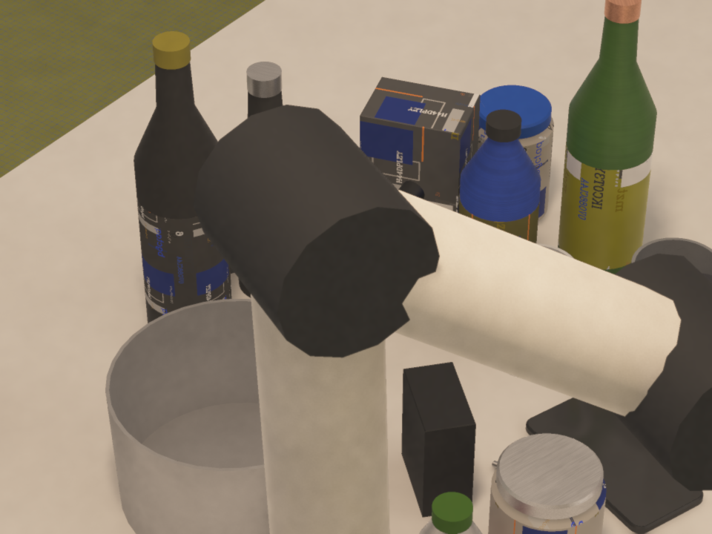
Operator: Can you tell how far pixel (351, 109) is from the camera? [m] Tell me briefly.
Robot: It's roughly 2.09m from the lens.
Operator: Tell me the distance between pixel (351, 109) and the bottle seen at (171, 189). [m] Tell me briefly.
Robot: Around 0.44m, point to point.
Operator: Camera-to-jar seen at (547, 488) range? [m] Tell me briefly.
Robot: That's 1.52m.
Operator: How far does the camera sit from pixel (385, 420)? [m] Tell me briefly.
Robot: About 1.04m from the camera.
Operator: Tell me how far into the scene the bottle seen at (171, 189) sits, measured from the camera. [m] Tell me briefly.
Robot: That's 1.68m.
